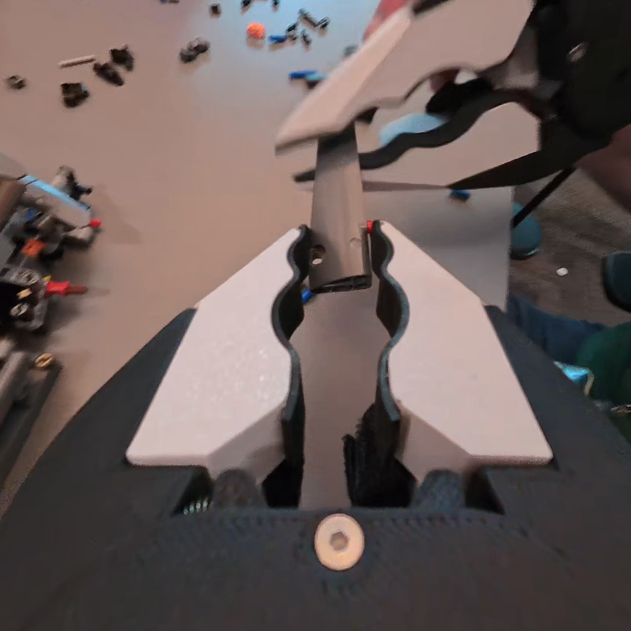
The grey table at pixel (177, 129) — depth? No need to be exact. -> 28 cm.
In three-dimensional space, how far apart are the long dark grey Lego panel at pixel (337, 200) and the grey table at pixel (177, 129)? No need to be exact. -> 20 cm.
What's the z-distance of the long dark grey Lego panel at pixel (337, 200) from the camera? No need to be exact. -> 14 cm.
Going by depth from the camera, is pixel (52, 120) the nearer one relative to pixel (111, 14)? -> Yes.
What's the distance from my viewpoint to pixel (289, 130)? No need to be exact. -> 14 cm.
how far away is pixel (327, 58) from the camera in this shot
No need to be exact. -> 34 cm.
Quick one: depth of pixel (348, 501)? No need to be exact. -> 21 cm.
